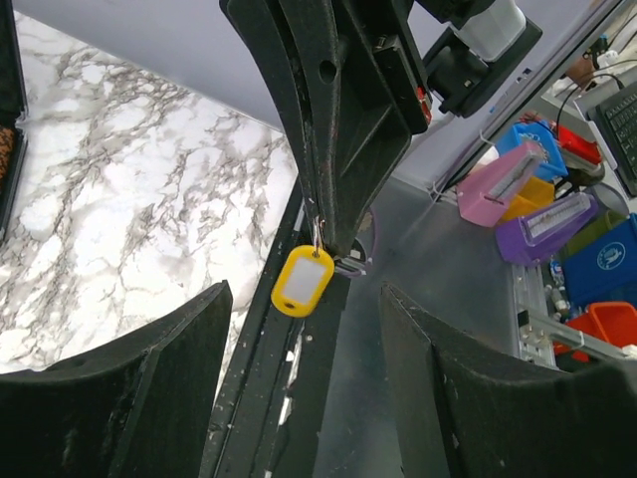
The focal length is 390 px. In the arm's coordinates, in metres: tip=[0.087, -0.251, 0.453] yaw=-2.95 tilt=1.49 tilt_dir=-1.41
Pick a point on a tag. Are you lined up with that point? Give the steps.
Tag: at (306, 274)
Where the gripper would land if lowered vertically: (189, 446)
Offset right in the image: about 0.009 m
Offset up in the image: about 0.024 m
Image right, in the arm's axes = (cos(yaw), sin(yaw)) = (cos(-2.95), sin(-2.95)) = (-0.982, -0.190)
Image up, in the arm's axes = (-sin(yaw), cos(yaw)) = (0.190, -0.982)
Move = offset right * image right + offset up * image up = 0.009 * (-0.982, -0.190) + 0.024 * (0.190, -0.982) = (-0.004, -0.025) m
New position = tip + move = (0.087, -0.251) + (-0.004, -0.025) = (0.083, -0.276) m
Distance to move = sqrt((-0.004)^2 + (-0.025)^2) = 0.025 m
Lined up (within 0.02 m)? 0.025 >= 0.02, so no
